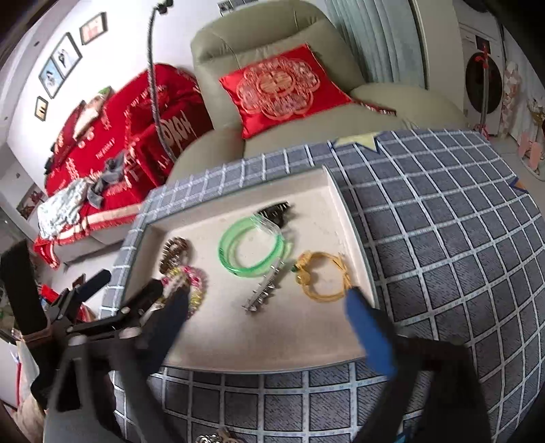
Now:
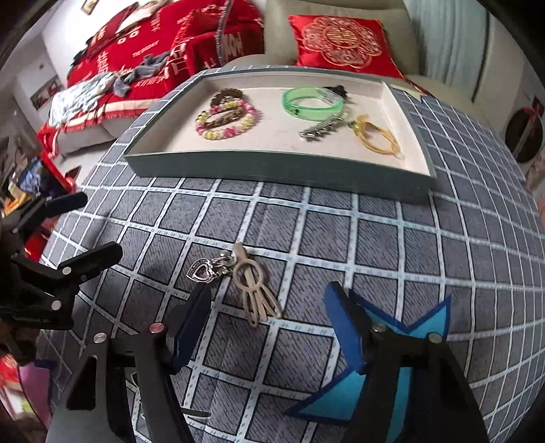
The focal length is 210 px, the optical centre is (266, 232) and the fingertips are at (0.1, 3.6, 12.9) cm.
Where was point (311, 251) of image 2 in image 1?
[273, 427]
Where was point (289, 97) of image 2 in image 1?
[228, 240]
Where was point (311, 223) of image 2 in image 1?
[269, 405]
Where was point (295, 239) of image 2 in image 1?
[259, 420]
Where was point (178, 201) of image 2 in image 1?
[170, 387]
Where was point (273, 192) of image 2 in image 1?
[235, 381]
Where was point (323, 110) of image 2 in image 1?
[261, 265]
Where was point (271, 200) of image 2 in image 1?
[235, 389]
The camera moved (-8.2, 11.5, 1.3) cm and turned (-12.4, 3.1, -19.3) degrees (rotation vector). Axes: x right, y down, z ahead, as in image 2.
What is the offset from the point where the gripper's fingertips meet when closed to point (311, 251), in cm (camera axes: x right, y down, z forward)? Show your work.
Same point in image 1: (273, 427)
Lens distortion: too large to triangulate
Depth ≈ 13.9 cm
Right of the camera = (x - centre x) * depth / focal length = (311 - 266) * 13.9 / 210 = 3.0 cm
Down from the camera = (y - centre y) * depth / focal length = (251 - 232) * 13.9 / 210 = 1.3 cm
Offset = (right, down, depth) - fingertips = (3.0, 1.3, 13.9) - (0.1, 3.6, 12.9) = (2.9, -2.3, 1.0) cm
Between the fingers? no
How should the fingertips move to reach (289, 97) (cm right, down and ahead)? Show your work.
Same point in image 1: (228, 240)
Lens distortion: too large to triangulate
Depth ≈ 22.7 cm
Right of the camera ≈ 2.9 cm
Down from the camera ≈ -17.3 cm
Offset = (right, down, depth) - fingertips = (2.9, -17.3, 22.7) - (0.1, 3.6, 12.9) = (2.8, -20.9, 9.8) cm
Between the fingers? no
